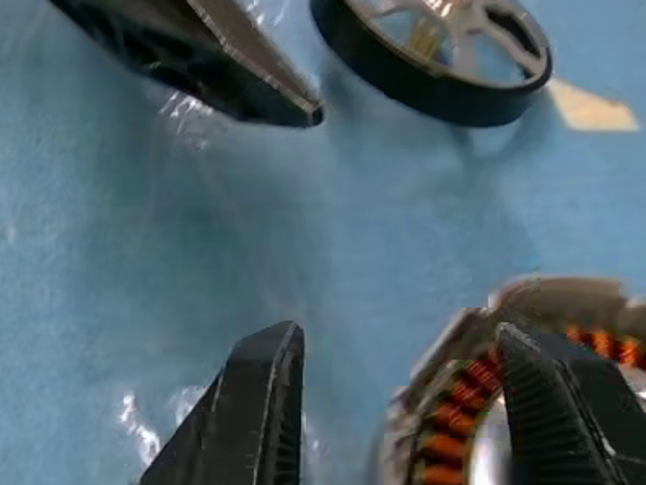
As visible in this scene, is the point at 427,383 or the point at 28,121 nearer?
the point at 427,383

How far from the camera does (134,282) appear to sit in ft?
0.565

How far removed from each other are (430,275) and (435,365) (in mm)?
55

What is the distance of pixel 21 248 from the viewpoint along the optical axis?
17.7 centimetres

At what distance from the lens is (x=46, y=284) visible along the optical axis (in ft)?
0.558

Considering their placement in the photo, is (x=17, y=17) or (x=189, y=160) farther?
(x=17, y=17)

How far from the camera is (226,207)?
19.1 cm

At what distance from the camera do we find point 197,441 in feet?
0.228

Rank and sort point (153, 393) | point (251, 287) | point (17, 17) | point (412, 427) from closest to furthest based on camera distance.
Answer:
point (412, 427) < point (153, 393) < point (251, 287) < point (17, 17)

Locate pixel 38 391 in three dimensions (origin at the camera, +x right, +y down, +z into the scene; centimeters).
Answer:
(-6.8, 3.6, 15.1)

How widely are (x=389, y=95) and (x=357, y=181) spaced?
0.028 meters

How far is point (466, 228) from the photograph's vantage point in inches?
7.56

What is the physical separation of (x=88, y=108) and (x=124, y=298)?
78 millimetres

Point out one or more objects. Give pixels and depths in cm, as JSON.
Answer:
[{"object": "spoked rotor", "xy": [428, 4], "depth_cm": 21.0}]

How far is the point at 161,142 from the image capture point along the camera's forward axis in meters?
0.206

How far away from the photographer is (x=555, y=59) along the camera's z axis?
250mm

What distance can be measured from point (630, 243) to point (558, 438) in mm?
137

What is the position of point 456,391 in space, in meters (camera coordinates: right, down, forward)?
(0.025, 0.028, 0.119)
